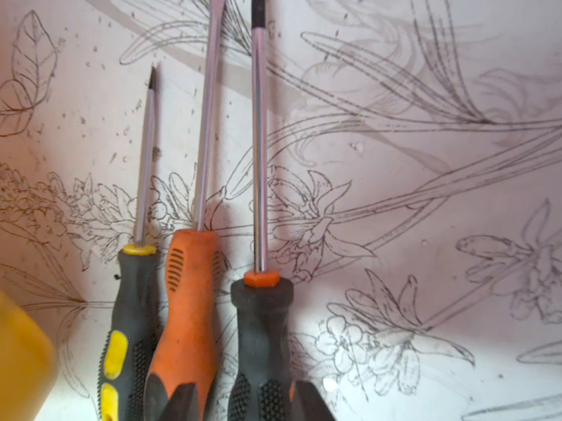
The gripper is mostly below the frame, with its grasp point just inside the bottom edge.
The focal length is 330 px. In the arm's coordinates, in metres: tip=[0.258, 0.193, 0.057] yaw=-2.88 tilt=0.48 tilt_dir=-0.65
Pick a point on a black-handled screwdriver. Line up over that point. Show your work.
Black-handled screwdriver: pixel (259, 315)
Spot straight below the gripper: (267, 360)
Offset right in the picture ~ -0.003 m
Offset up in the picture ~ 0.015 m
Picture right, in the arm's axes = (cos(yaw), sin(yaw)) = (cos(-2.88), sin(-2.88)) = (-0.966, -0.259)
Picture up, in the arm's axes = (-sin(yaw), cos(yaw)) = (0.259, -0.966)
Move = offset right * picture right + offset up * picture up = -0.003 * (-0.966, -0.259) + 0.015 * (0.259, -0.966) = (0.007, -0.014) m
Target = tip + move = (0.258, 0.193) + (0.007, -0.014) = (0.265, 0.179) m
Distance to move = sqrt(0.007**2 + (-0.014)**2) = 0.016 m
Already lined up (within 0.02 m)? 0.016 < 0.02, so yes
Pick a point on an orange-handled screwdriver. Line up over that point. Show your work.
Orange-handled screwdriver: pixel (189, 315)
Spot straight below the gripper: (267, 360)
Offset right in the picture ~ -0.032 m
Offset up in the picture ~ 0.011 m
Picture right, in the arm's axes = (cos(yaw), sin(yaw)) = (cos(-2.88), sin(-2.88)) = (-0.966, -0.259)
Picture up, in the arm's axes = (-sin(yaw), cos(yaw)) = (0.259, -0.966)
Move = offset right * picture right + offset up * picture up = -0.032 * (-0.966, -0.259) + 0.011 * (0.259, -0.966) = (0.034, -0.002) m
Target = tip + move = (0.258, 0.193) + (0.034, -0.002) = (0.292, 0.191) m
Distance to move = sqrt(0.034**2 + (-0.002)**2) = 0.034 m
Already lined up (within 0.02 m)? 0.034 >= 0.02, so no
